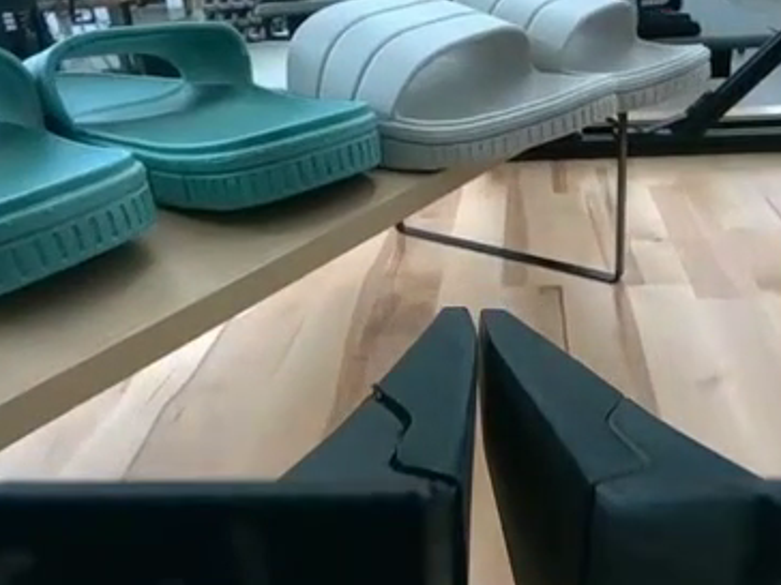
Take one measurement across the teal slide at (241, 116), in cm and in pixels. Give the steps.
True size ≈ 12.5 cm
Endpoints: (50, 116), (374, 116)
Apparent size = 374 - 50 = 324 px
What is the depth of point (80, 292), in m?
0.214
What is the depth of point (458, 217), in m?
0.601
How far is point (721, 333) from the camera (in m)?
0.432
